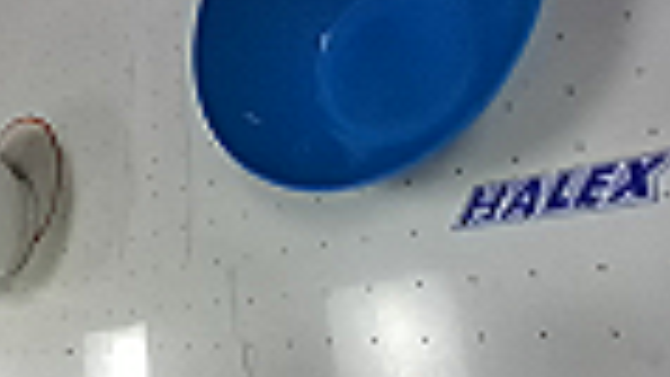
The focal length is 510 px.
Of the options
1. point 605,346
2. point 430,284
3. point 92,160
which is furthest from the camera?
point 92,160

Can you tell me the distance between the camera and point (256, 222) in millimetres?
300

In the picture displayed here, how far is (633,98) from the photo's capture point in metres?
0.208

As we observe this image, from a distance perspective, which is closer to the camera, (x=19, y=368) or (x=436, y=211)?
(x=436, y=211)

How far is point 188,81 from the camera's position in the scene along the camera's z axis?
1.136 feet

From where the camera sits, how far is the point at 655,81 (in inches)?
8.05

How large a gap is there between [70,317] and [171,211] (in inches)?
5.18

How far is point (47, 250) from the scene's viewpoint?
40.7 centimetres

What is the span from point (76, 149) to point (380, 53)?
272 mm

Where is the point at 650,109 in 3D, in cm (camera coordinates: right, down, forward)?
(12.2, -3.0, 20.4)

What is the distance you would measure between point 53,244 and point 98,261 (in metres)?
0.063

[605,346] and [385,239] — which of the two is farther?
[385,239]

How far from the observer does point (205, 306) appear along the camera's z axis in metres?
0.311

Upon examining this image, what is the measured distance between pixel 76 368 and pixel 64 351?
0.018m

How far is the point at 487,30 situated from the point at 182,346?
25.0 centimetres

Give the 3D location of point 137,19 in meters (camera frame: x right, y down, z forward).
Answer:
(-0.148, -0.126, 0.383)

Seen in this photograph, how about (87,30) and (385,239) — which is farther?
(87,30)

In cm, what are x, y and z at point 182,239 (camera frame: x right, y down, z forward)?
(-10.0, 3.4, 33.0)

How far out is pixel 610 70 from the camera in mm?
213

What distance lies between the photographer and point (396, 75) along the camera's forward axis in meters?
0.264

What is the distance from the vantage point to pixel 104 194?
0.381 m

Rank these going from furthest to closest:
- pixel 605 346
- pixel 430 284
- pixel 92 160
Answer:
pixel 92 160 > pixel 430 284 > pixel 605 346

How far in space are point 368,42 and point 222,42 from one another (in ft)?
0.259
